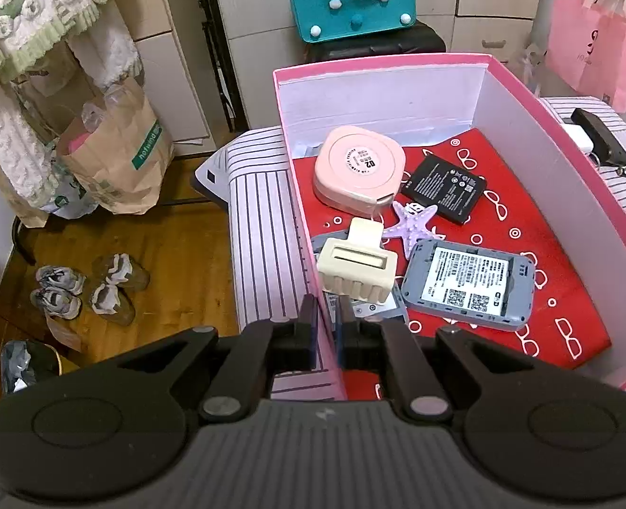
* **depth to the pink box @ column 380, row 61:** 0.260 metres
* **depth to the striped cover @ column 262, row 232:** 0.298 metres
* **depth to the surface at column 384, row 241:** 0.282 metres
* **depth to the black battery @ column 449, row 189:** 0.289 metres
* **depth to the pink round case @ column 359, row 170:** 0.281 metres
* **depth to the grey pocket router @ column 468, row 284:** 0.242 metres
